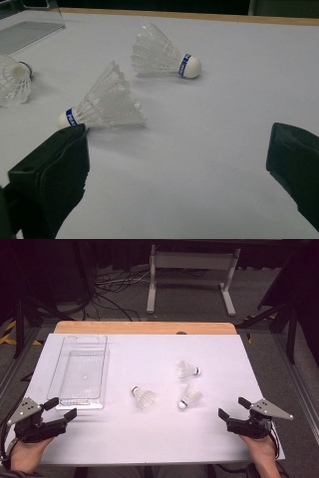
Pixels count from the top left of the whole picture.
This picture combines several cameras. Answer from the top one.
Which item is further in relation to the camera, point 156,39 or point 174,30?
point 174,30

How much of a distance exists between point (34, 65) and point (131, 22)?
0.211 meters

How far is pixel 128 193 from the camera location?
16.0 centimetres

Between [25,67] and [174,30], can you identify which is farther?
[174,30]

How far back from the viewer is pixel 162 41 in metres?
0.251

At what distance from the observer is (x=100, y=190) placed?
164mm

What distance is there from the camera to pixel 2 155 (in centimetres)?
20.2

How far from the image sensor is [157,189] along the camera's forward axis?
0.160 m

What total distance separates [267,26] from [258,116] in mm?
238

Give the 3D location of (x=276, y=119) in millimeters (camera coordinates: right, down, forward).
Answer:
(109, 1, 201)

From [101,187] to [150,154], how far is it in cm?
4.8

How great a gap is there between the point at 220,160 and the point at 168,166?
0.042 meters

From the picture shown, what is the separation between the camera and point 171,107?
22.8 cm

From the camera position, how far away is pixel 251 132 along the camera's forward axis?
19.2 cm

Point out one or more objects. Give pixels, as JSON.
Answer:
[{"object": "bin", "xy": [3, 34]}]

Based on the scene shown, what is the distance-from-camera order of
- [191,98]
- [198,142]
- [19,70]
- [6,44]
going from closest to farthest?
1. [198,142]
2. [191,98]
3. [19,70]
4. [6,44]

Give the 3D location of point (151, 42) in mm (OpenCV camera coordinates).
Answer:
(-8, -88, 246)

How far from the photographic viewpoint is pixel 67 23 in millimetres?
488
